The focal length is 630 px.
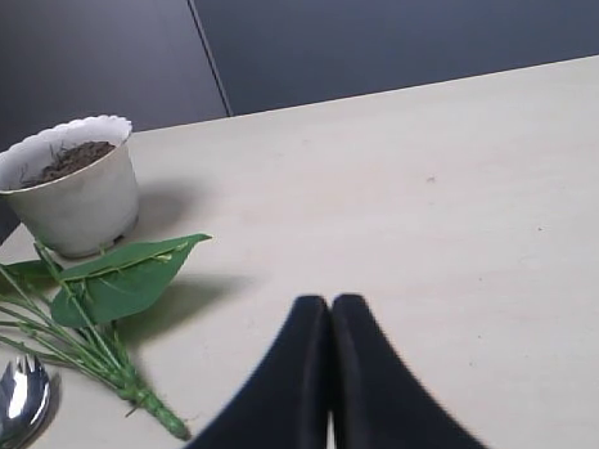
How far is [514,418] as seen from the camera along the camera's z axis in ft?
1.091

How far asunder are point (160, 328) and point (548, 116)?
39.2cm

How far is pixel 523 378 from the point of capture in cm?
35.2

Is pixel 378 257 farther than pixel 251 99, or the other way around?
pixel 251 99

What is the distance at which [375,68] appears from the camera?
100.9cm

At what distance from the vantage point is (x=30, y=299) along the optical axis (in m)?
0.538

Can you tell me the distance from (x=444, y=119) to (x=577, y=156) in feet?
0.489

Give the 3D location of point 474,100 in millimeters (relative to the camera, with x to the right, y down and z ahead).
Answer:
(182, -128, 643)

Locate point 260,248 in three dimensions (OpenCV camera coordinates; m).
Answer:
(-0.032, 0.020, 0.519)

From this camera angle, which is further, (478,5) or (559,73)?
(478,5)

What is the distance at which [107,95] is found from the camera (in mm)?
1109

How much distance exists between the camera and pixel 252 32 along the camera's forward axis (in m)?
1.007

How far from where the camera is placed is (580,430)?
31.8 centimetres

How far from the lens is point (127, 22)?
1.033 metres

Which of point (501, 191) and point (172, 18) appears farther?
point (172, 18)

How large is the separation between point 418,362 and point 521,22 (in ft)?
2.368

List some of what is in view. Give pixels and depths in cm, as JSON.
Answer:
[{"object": "green leafy sprig", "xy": [94, 295], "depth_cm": 46.0}, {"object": "steel spoon", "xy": [17, 400], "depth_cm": 42.1}]

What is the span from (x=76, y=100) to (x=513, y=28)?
74.7cm
